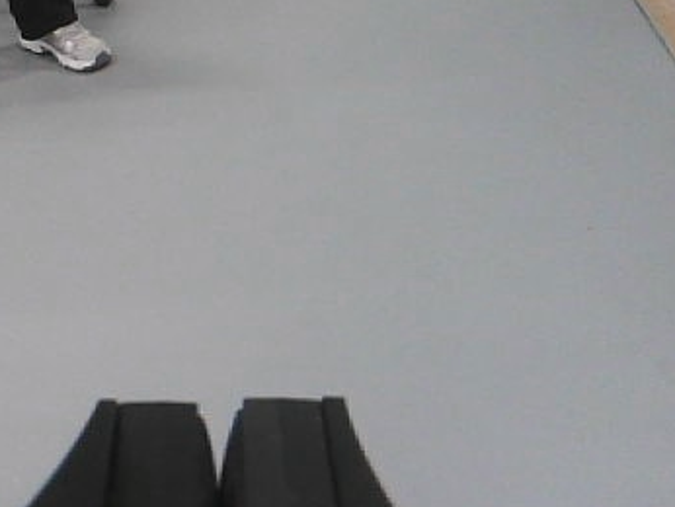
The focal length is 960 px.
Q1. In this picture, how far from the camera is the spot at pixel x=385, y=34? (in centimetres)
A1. 219.8 cm

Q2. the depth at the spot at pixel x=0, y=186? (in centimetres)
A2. 178.1 cm

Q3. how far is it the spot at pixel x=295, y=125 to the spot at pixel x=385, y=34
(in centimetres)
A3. 43.0 cm

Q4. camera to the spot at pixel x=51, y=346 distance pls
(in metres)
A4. 1.421 m

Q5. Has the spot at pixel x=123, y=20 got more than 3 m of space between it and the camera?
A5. No

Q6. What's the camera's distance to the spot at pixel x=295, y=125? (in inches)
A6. 74.8 in

